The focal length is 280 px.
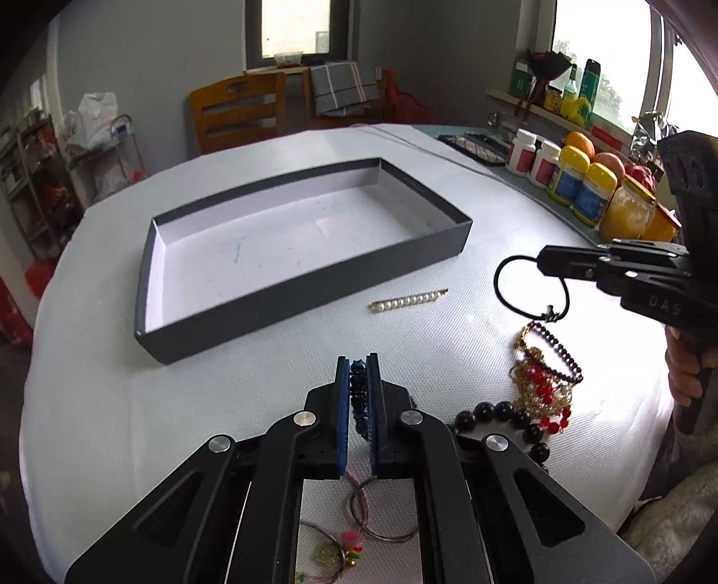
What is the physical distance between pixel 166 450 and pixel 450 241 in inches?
11.12

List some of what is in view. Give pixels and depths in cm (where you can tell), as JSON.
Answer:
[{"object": "pearl hair clip", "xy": [409, 300], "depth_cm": 21.8}, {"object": "blue beaded bracelet", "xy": [358, 395]}, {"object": "black bead bracelet", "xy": [503, 418]}, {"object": "empty dark grey tray", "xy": [314, 283], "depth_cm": 19.1}]

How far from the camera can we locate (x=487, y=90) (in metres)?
0.785

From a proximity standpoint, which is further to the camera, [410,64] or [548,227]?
[410,64]

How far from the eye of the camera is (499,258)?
26.6cm

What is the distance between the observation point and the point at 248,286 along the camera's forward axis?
22.3 centimetres

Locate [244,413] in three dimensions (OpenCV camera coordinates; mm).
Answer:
(-73, 75, 155)

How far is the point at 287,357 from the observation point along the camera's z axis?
185mm

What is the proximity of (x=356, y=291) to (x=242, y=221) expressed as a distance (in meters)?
0.165

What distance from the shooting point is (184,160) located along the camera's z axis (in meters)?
0.965

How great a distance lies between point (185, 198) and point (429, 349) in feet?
1.274

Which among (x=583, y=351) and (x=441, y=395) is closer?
(x=441, y=395)

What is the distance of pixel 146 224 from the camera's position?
0.970 feet

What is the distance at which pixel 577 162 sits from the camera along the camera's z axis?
322mm

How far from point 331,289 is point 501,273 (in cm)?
17.1

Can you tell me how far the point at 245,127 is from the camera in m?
0.958

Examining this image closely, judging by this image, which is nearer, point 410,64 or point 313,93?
point 313,93

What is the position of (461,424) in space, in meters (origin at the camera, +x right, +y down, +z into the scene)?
(0.062, 0.077, 0.147)
